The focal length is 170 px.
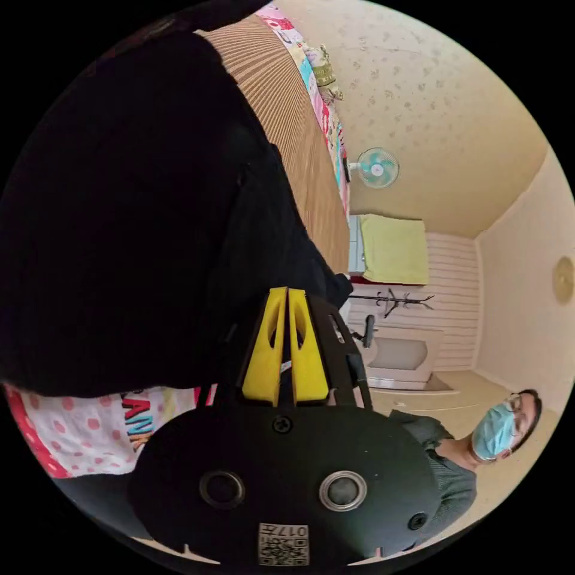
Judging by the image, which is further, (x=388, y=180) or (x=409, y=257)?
(x=409, y=257)

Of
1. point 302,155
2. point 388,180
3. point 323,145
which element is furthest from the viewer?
point 388,180

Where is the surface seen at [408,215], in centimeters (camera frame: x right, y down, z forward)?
(205.6, -136.9, 231.2)

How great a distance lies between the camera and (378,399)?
1.66m

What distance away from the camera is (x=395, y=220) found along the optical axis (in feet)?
8.01

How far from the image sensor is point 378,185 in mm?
1458

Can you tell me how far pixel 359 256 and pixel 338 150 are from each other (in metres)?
1.72

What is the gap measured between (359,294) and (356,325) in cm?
56.8

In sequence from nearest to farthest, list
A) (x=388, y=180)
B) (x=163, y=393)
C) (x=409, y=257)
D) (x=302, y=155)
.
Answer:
(x=163, y=393), (x=302, y=155), (x=388, y=180), (x=409, y=257)

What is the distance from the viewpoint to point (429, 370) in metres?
2.31

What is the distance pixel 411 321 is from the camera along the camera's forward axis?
8.363 ft

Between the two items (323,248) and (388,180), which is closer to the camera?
(323,248)

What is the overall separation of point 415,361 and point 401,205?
2720mm

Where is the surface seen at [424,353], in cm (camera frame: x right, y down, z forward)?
(245.8, 106.8, 238.6)

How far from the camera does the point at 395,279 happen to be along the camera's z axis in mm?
2450

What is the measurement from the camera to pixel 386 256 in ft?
8.10

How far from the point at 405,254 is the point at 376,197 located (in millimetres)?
1054

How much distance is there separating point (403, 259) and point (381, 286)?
63.8 centimetres

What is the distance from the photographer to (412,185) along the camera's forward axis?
5.496 ft

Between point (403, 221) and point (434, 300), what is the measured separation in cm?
153.1

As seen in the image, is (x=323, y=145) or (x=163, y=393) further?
(x=323, y=145)

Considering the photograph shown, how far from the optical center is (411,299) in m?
2.56

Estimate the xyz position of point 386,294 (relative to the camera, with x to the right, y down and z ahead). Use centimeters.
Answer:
(173.3, 1.0, 275.0)
